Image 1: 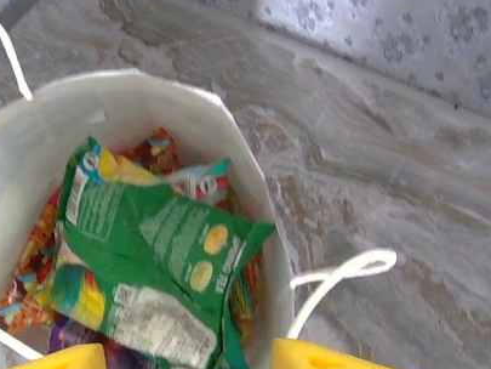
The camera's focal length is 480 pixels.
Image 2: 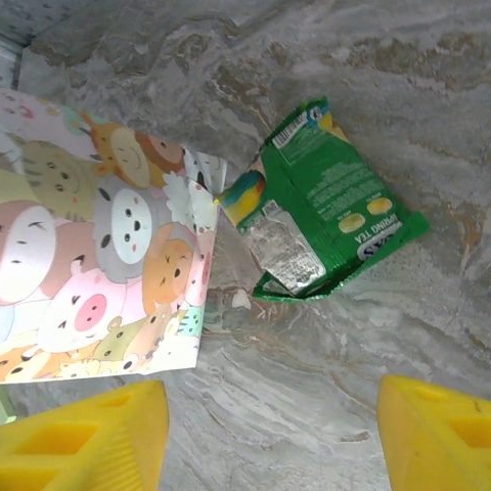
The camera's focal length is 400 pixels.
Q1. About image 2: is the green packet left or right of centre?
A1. right

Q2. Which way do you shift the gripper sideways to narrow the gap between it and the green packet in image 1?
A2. left

